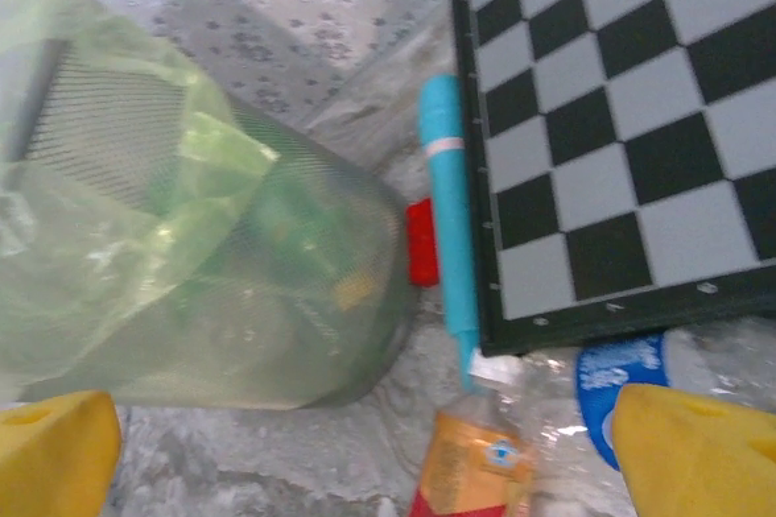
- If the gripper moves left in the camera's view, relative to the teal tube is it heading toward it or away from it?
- Away from it.
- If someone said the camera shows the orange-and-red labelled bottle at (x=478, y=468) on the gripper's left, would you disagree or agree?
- Disagree.
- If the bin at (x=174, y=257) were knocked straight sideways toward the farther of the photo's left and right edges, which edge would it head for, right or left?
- Right.
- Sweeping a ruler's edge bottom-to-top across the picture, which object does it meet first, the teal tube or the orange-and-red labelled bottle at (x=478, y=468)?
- The orange-and-red labelled bottle.
